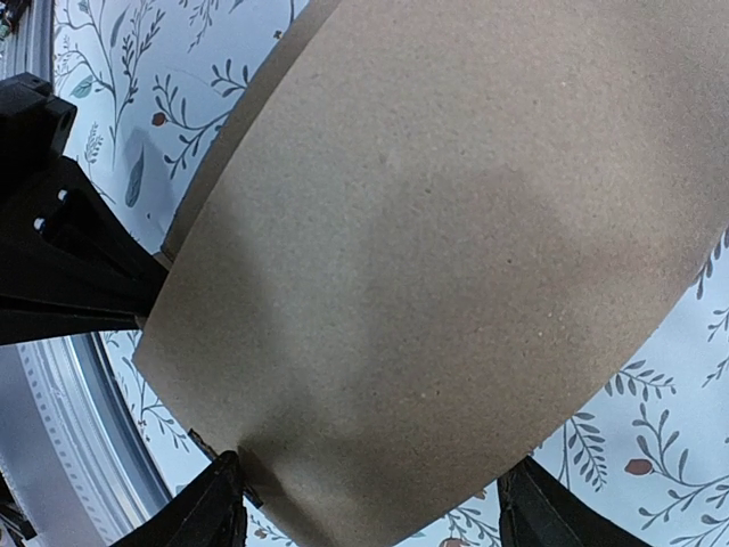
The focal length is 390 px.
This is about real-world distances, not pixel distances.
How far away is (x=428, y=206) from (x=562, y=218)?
24 millimetres

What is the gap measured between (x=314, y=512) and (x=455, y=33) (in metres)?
0.115

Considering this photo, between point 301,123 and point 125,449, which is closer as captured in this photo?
point 301,123

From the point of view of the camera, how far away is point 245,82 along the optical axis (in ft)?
0.459

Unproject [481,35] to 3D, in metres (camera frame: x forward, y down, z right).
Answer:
(0.062, -0.045, 0.022)

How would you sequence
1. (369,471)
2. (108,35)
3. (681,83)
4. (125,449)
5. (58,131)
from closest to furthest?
(681,83) < (369,471) < (58,131) < (108,35) < (125,449)

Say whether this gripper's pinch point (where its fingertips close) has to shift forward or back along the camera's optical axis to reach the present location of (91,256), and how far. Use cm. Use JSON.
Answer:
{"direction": "forward", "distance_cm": 3.2}

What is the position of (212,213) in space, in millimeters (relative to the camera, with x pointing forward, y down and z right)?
(87, -14, -37)

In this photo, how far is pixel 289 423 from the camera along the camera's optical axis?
8.5 cm

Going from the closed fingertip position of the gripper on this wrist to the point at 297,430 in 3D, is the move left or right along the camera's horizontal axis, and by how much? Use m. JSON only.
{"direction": "left", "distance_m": 0.017}

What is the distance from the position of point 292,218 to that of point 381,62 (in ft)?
0.120

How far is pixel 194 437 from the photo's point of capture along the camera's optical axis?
0.099 m

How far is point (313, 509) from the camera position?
8.7cm

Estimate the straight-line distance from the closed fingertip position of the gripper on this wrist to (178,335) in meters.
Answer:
0.063

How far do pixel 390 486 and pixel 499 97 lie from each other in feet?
0.272

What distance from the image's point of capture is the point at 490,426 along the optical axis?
0.225ft

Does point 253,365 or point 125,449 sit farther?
point 125,449

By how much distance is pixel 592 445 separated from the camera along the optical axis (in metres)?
0.109

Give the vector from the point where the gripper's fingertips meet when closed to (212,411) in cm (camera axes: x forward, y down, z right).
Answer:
(0.1, -1.5, -4.3)

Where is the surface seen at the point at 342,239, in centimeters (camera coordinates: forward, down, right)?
(7.5, -0.6, -0.5)

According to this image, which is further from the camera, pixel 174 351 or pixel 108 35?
pixel 108 35

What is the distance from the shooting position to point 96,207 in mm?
122

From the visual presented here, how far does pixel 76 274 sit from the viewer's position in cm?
9.7

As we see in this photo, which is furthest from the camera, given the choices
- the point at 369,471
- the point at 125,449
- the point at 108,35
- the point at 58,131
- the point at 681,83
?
the point at 125,449

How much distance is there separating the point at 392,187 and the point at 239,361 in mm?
54

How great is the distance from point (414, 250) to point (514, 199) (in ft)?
0.066

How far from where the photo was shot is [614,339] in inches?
2.33
